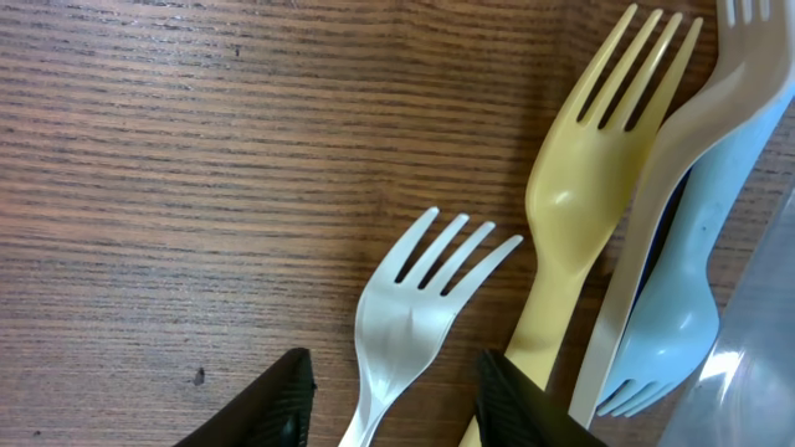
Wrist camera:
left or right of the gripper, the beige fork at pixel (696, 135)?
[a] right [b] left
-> [a] right
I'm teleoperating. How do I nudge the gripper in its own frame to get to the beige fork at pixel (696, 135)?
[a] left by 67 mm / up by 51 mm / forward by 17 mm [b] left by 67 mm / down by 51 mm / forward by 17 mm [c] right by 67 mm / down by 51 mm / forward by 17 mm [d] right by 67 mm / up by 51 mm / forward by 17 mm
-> [d] right by 67 mm / up by 51 mm / forward by 17 mm
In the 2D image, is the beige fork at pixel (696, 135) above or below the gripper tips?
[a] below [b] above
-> [b] above
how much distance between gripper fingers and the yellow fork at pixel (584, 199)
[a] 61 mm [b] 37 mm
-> [a] 61 mm
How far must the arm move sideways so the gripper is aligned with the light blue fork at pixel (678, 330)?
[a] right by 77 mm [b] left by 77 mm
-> [a] right by 77 mm
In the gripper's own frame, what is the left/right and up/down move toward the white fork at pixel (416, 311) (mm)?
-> Right by 6 mm / up by 3 mm
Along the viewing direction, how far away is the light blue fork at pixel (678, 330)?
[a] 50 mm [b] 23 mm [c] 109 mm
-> [c] 109 mm
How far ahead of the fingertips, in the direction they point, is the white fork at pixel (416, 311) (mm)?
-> 17 mm
